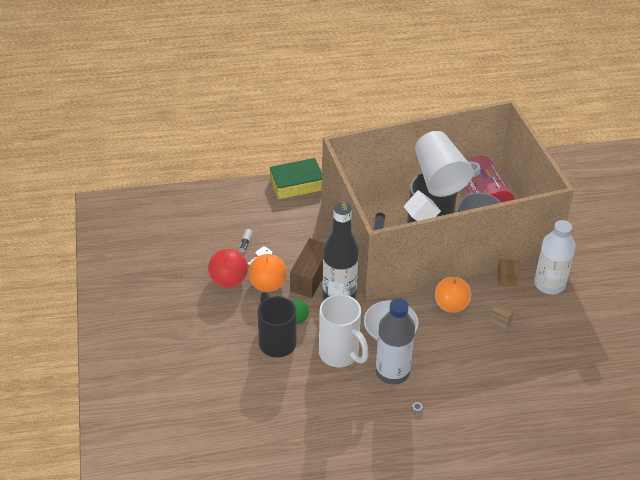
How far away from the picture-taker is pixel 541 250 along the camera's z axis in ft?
6.715

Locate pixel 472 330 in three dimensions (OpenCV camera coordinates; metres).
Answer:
(0.267, 0.158, 2.028)

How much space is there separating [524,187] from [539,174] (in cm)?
8.3

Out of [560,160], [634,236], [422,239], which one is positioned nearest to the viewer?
[422,239]

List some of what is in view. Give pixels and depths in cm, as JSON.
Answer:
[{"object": "block", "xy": [421, 207], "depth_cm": 204.0}, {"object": "mug", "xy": [276, 325], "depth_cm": 191.9}]

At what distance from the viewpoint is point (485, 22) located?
12.324 ft

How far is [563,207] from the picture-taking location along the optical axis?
80.96 inches

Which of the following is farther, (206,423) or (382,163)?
(382,163)

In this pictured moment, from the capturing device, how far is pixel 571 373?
1966 millimetres

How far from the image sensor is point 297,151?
331.1 cm

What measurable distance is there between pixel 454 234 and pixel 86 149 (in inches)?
62.64

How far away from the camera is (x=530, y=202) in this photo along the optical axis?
201.8 centimetres

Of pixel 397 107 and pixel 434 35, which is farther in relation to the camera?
pixel 434 35

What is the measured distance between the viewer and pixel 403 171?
223.7cm

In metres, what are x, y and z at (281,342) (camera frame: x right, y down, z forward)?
(-0.065, 0.173, 1.952)

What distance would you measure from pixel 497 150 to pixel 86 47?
5.862 feet

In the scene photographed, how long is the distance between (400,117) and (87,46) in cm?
102.1

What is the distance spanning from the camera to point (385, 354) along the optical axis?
1.895m
